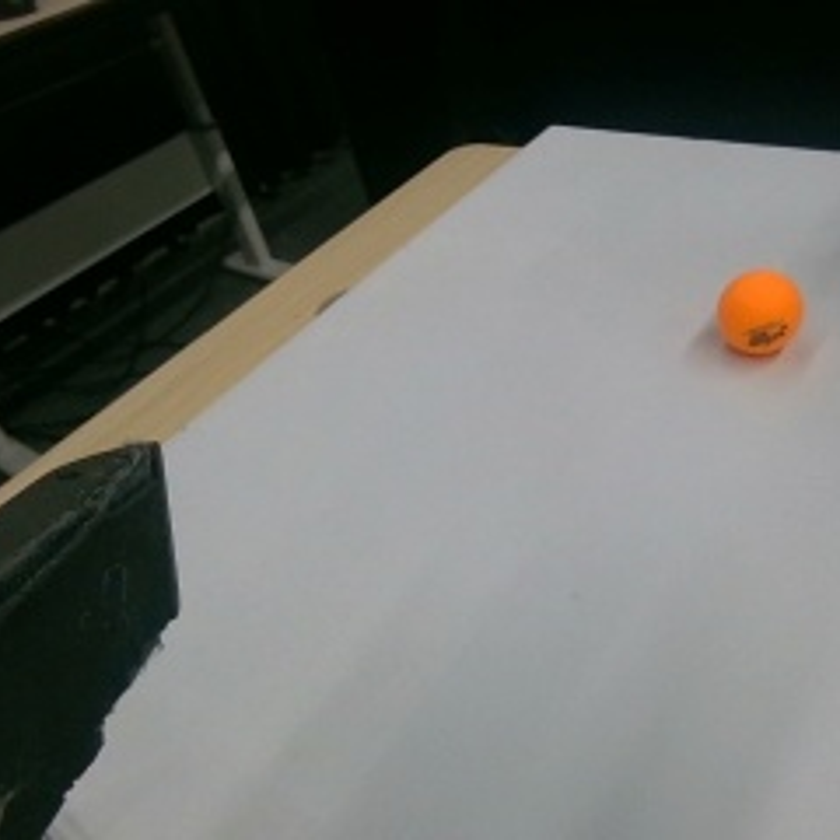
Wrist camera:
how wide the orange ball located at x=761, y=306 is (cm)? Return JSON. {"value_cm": 3.8}
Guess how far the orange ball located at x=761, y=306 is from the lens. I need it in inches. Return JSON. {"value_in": 13.8}
